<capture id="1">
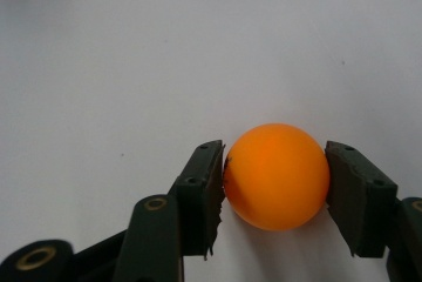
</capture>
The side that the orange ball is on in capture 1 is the right.
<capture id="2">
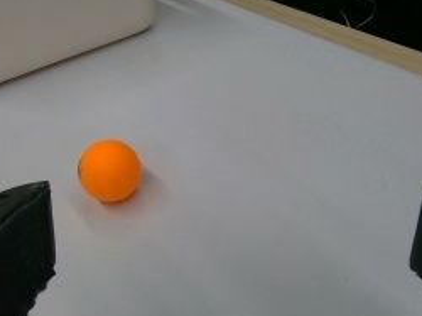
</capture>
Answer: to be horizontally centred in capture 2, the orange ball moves right.
